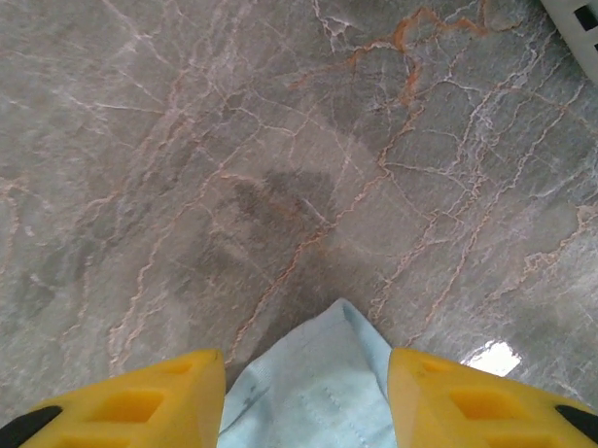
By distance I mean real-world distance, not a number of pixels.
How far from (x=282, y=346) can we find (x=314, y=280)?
0.023m

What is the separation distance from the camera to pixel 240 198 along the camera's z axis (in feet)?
0.385

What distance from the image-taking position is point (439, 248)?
12.0 cm

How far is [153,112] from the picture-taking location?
11.5 cm

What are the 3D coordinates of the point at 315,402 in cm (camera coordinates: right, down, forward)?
(0.5, 5.7, 12.0)

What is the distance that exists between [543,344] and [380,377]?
0.056 m

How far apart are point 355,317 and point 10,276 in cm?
10.6

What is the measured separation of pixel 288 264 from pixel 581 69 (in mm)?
113

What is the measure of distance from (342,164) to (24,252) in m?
0.100

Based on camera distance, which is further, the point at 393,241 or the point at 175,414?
the point at 393,241

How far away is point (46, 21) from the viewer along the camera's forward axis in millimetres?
112

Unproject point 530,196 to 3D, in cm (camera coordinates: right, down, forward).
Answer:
(7.5, -0.9, 12.1)

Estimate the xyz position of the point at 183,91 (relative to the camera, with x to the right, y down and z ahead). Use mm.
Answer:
(-35, -40, 115)

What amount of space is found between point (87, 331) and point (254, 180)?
0.228 feet

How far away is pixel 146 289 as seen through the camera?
118 mm

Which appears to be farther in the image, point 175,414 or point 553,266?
point 553,266

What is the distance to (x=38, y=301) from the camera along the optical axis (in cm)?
11.6

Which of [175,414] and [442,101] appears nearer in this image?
[175,414]

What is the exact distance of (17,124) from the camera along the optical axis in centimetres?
11.4

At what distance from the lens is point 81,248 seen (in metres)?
0.116

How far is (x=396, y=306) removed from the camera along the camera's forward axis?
0.121 meters
